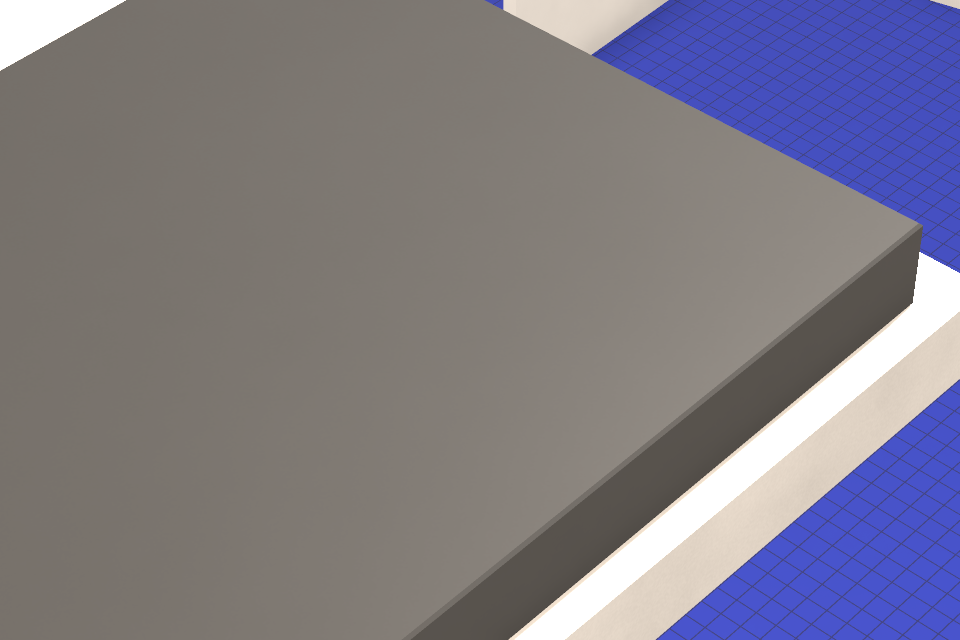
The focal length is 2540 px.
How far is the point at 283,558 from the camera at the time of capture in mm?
521

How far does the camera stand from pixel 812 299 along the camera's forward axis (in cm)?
58.1

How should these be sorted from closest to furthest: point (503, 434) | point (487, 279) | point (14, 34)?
1. point (503, 434)
2. point (487, 279)
3. point (14, 34)

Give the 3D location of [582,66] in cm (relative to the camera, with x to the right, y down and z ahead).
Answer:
(2.6, -6.5, 65.0)

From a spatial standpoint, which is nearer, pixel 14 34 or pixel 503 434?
pixel 503 434

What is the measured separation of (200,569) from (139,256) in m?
0.103

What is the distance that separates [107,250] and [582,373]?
119 mm

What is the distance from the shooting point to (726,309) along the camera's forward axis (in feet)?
1.897

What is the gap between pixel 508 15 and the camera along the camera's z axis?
66.7cm

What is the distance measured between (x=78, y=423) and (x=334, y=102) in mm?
127

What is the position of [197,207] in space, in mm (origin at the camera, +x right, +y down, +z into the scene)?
(-68, -27, 608)

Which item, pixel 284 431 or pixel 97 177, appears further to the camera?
pixel 97 177

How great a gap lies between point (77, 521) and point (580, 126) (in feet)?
0.570

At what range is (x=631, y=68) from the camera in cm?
224.5

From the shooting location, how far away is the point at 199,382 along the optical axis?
0.562 meters

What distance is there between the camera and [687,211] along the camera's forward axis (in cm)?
60.5

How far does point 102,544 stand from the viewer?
525 millimetres

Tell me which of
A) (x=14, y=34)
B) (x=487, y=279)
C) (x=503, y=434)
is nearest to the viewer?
(x=503, y=434)

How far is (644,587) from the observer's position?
0.558m

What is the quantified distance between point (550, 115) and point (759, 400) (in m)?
0.101

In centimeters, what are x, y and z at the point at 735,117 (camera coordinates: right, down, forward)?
(22.0, -17.5, 218.9)
